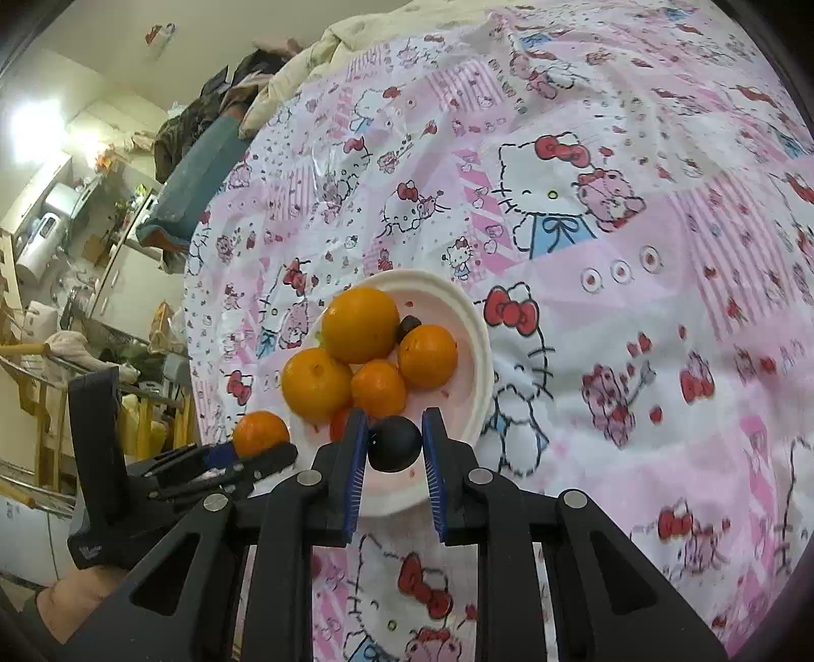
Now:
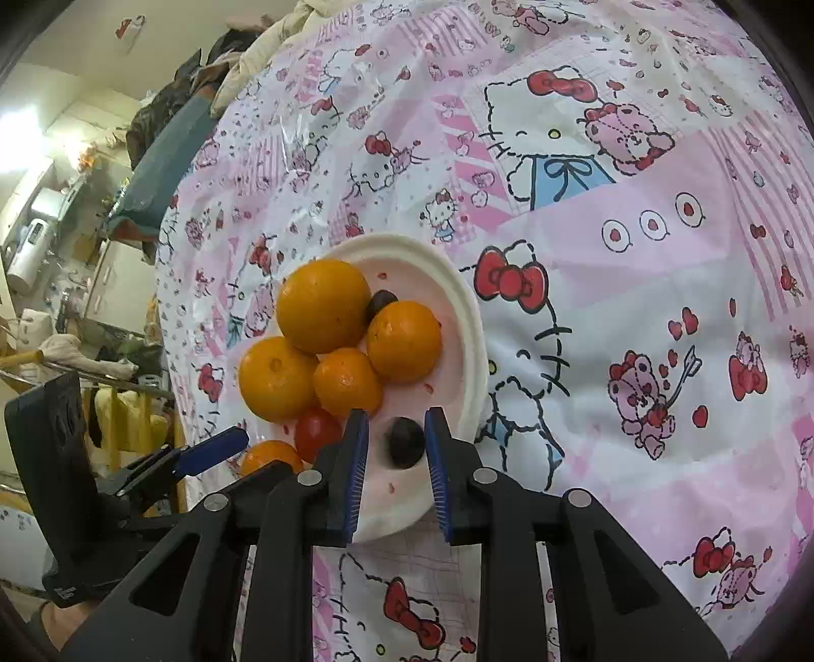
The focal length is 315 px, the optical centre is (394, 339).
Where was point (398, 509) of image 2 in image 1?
[419, 487]
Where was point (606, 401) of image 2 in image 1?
[581, 402]
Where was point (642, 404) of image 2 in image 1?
[608, 404]
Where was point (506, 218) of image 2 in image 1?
[511, 264]
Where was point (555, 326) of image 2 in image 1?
[543, 347]
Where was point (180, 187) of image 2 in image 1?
[212, 204]
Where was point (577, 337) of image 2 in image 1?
[559, 355]
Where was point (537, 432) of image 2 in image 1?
[528, 425]
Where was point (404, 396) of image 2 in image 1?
[423, 400]
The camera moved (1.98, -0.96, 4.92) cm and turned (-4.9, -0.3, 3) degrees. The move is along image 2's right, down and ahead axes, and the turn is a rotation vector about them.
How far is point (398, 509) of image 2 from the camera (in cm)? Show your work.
Same point in image 1: (419, 487)
Lens distortion: too large to triangulate
Depth by eye ≈ 14.5 cm
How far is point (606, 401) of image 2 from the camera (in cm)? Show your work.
Same point in image 1: (581, 402)
Lens distortion: too large to triangulate
Depth by eye ≈ 11.5 cm
